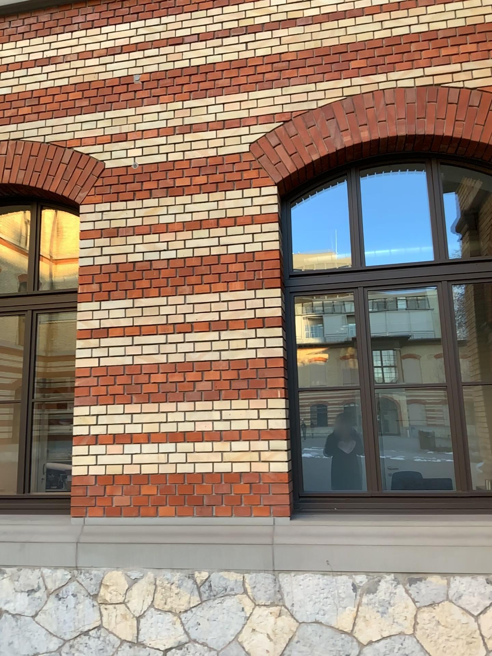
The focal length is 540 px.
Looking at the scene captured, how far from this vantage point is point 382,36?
4.09m

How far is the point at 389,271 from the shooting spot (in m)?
3.98

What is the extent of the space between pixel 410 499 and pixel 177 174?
2.89 m

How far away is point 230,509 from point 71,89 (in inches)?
140

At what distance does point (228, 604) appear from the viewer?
3.45 m

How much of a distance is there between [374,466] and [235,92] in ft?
9.79

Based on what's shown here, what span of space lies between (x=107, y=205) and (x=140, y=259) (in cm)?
54

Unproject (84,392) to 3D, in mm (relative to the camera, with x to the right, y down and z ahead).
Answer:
(-1180, 523, 4004)

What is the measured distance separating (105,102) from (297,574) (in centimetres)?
380

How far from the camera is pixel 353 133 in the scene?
3.97 m

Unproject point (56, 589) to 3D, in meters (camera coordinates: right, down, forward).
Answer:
(-1.27, 1.81, 3.67)

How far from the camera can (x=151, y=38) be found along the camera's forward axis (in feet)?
14.6

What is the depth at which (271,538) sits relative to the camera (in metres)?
3.51

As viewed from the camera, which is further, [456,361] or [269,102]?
[269,102]

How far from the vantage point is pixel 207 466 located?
3738 mm

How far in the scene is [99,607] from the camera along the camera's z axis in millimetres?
3604

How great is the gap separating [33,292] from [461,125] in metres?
3.54

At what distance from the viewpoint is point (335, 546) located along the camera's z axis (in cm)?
341

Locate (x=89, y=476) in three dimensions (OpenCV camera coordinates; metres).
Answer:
(-1.11, 1.11, 3.89)

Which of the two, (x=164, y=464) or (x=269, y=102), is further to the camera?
(x=269, y=102)
